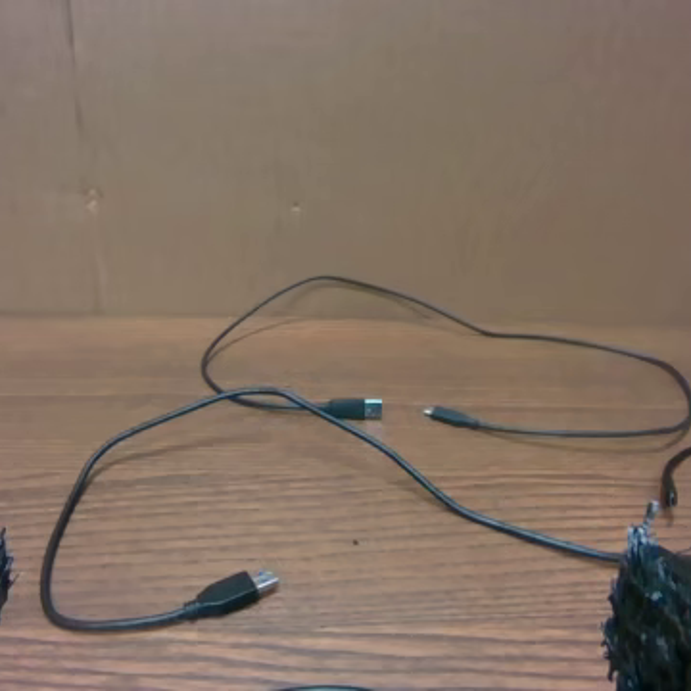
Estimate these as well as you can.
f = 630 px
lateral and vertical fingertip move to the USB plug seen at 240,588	3.8 cm left and 16.9 cm down.
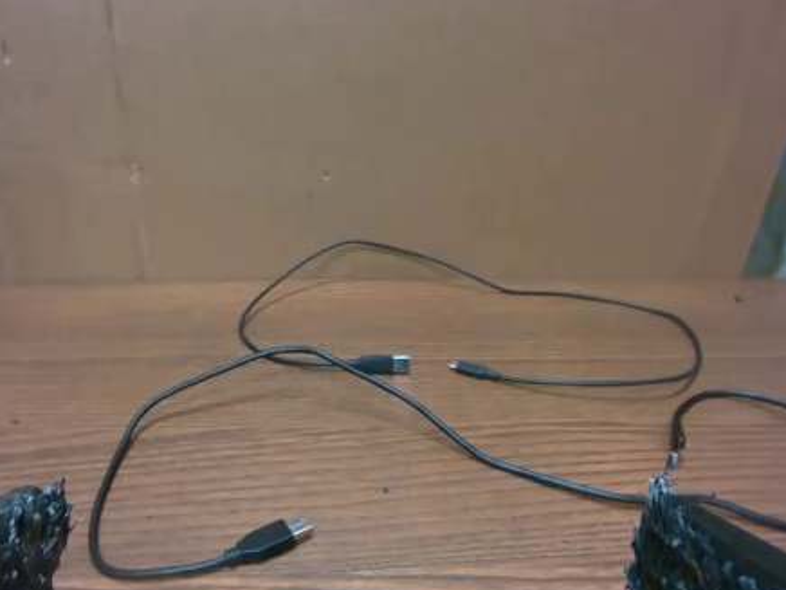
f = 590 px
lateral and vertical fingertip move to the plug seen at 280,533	4.1 cm left and 16.9 cm down.
